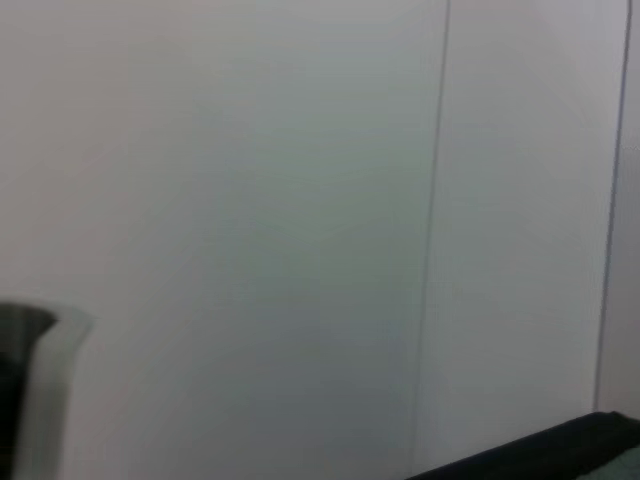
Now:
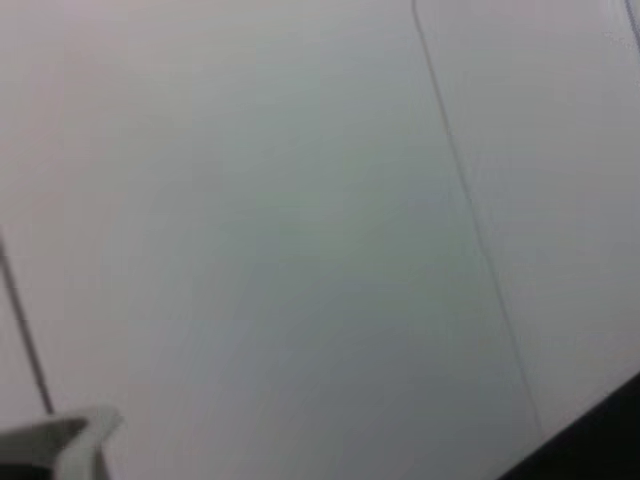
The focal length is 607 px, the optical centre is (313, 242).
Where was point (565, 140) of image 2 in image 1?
[526, 220]
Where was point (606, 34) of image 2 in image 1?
[593, 140]
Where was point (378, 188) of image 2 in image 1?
[356, 201]
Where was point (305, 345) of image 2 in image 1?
[238, 322]
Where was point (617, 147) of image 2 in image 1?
[566, 243]
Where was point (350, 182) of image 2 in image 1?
[333, 186]
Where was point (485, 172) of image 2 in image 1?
[451, 222]
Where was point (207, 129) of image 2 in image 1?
[223, 84]
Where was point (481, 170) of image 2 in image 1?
[448, 219]
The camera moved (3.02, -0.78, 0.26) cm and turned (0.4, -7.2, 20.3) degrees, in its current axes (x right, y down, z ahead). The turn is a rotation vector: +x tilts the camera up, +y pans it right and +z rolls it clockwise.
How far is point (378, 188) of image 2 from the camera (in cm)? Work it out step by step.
Same point in image 1: (356, 201)
Lens distortion: small
Without the rotation = (356, 201) rotated by (-0.4, 7.2, -20.3) degrees = (416, 179)
Disparity in x = 416 - 378 = 38 px
Pixels from centre = 416 - 313 = 103 px
Depth = (focal length · move right - pixels from centre · move ahead) / disparity = (607 · 3.02 - 103 · 0.26) / 38 = (1833.14 - 26.78) / 38 = 1806.36 / 38 = 47.5 cm
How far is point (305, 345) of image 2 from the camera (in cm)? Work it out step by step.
Same point in image 1: (238, 322)
Lens distortion: small
Without the rotation = (238, 322) rotated by (-0.4, 7.2, -20.3) degrees = (346, 333)
Disparity in x = 346 - 305 = 41 px
Pixels from centre = 346 - 313 = 33 px
Depth = (focal length · move right - pixels from centre · move ahead) / disparity = (607 · 3.02 - 33 · 0.26) / 41 = (1833.14 - 8.58) / 41 = 1824.56 / 41 = 44.5 cm
